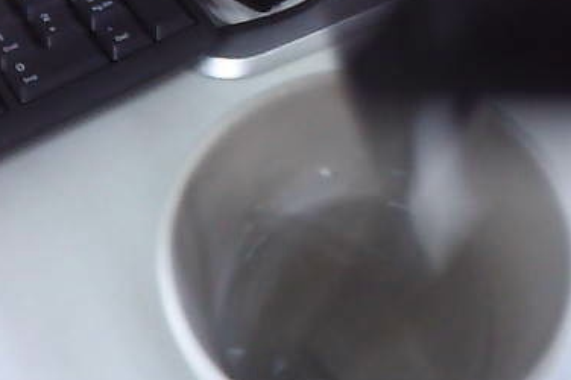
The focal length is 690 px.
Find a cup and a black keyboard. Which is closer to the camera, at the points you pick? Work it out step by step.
Cup: at (295, 152), depth ≈ 16.5 cm
Black keyboard: at (12, 11), depth ≈ 28.6 cm
Compare the depths: 16.5 < 28.6
Closer to the camera: cup
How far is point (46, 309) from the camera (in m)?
0.253
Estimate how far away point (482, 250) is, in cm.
16.5
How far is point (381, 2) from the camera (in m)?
0.327
